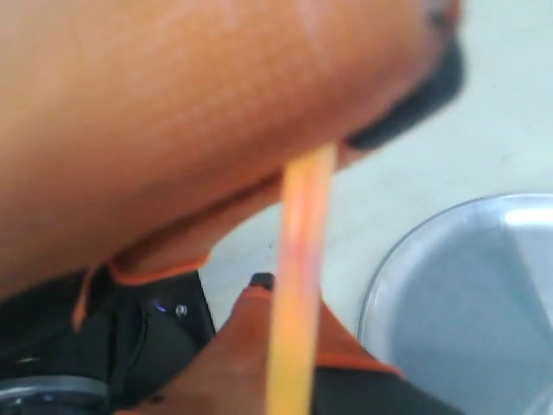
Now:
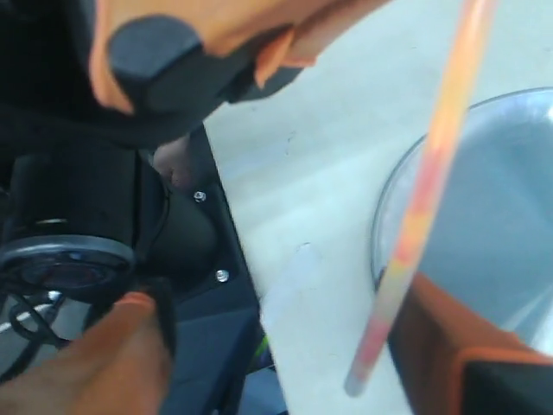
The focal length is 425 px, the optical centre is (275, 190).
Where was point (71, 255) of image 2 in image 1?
[43, 397]
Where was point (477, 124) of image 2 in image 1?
[446, 229]
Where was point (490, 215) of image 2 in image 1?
[469, 321]
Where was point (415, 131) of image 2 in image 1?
[389, 236]
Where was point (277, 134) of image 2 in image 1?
[258, 241]
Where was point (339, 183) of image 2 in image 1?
[319, 290]
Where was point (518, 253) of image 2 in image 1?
[500, 361]
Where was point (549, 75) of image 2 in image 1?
[508, 181]
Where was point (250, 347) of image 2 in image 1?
out of view
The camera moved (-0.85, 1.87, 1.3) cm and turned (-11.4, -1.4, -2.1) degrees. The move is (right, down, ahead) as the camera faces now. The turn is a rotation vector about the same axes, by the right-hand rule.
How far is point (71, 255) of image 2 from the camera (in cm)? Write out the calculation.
Same point in image 1: (43, 397)
Lens distortion: small
With the camera's turn undone = (43, 397) rotated by (11.4, 1.4, 2.1) degrees = (66, 291)
Shift in y = 291 - 255 = 36 px
Pixels from centre = 291 - 190 = 101 px
Depth = (focal length * move down - pixels from centre * move ahead) / shift = (425 * 1.87 - 101 * 1.3) / 36 = (794.75 - 131.3) / 36 = 663.45 / 36 = 18.4 cm
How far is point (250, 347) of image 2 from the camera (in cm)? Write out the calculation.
Same point in image 1: out of view, so can't triangulate
Depth by eye: about 32.3 cm
